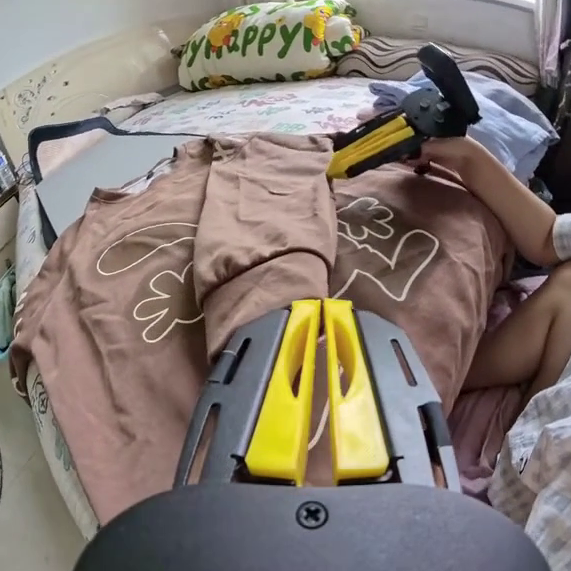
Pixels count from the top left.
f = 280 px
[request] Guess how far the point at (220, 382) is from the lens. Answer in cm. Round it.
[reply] Maybe 8 cm.
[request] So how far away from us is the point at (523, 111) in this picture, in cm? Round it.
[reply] It's roughly 53 cm from the lens.
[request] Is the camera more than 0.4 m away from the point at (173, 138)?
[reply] Yes
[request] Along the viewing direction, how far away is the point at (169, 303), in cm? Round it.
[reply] The depth is 30 cm.
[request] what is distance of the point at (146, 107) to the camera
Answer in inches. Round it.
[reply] That's 58 in.
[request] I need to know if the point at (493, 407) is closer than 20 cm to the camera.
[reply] No
